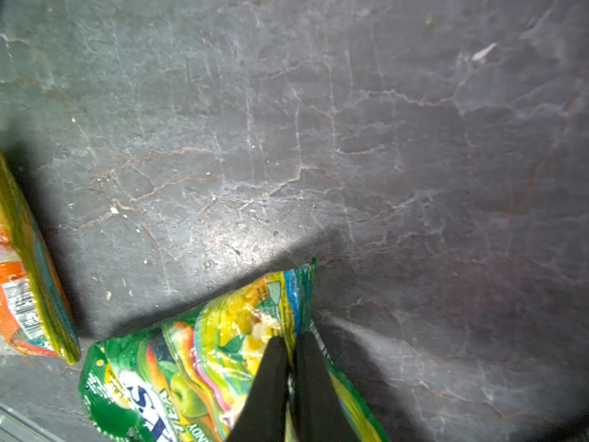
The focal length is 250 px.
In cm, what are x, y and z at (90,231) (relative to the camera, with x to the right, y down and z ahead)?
(-12.0, 0.6, 14.4)

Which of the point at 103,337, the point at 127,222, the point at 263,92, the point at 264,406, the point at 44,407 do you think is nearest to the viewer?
the point at 264,406

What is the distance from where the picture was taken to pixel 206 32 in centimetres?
9.9

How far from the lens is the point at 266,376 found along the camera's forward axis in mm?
76

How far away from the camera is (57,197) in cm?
14.5

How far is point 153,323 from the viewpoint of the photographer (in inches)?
5.81

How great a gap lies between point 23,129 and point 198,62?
122 millimetres

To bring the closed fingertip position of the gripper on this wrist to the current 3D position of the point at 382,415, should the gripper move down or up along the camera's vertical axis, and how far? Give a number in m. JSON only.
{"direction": "down", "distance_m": 0.038}

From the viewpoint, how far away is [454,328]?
0.331 feet

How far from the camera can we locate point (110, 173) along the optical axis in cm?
13.0

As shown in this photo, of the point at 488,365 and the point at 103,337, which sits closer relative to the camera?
the point at 488,365

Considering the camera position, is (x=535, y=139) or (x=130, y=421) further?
(x=130, y=421)

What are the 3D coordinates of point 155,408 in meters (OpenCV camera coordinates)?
(-0.075, 0.094, 0.134)

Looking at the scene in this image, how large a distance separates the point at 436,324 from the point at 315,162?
0.079m

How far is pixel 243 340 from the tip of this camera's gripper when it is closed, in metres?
0.021

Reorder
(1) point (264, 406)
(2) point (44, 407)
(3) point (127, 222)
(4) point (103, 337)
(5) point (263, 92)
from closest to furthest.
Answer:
(1) point (264, 406) < (5) point (263, 92) < (3) point (127, 222) < (4) point (103, 337) < (2) point (44, 407)

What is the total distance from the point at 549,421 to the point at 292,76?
161 millimetres

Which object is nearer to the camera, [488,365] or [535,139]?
[535,139]

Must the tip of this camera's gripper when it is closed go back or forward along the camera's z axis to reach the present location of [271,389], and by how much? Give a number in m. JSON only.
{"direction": "back", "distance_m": 0.024}

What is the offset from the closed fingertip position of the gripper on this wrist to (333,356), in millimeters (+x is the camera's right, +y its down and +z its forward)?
(19, 11, 23)

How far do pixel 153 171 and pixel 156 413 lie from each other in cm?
12.0

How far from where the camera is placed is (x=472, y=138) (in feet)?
0.275

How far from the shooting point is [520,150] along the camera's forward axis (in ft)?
0.266

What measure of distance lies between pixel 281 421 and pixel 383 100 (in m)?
0.099

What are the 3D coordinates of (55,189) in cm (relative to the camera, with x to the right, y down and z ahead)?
(-14.1, -1.7, 14.4)

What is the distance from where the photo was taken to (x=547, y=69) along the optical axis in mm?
75

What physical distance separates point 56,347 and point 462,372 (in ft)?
0.702
